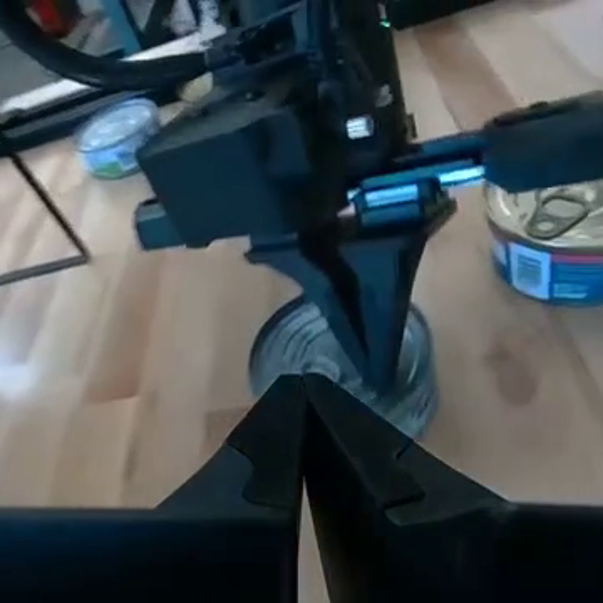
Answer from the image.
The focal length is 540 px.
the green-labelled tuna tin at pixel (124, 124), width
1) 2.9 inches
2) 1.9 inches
1
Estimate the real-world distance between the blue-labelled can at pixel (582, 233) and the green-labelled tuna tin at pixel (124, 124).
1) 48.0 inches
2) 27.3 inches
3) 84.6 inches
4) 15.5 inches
4
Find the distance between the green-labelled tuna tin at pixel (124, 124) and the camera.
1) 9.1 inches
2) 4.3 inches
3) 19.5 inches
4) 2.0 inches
3
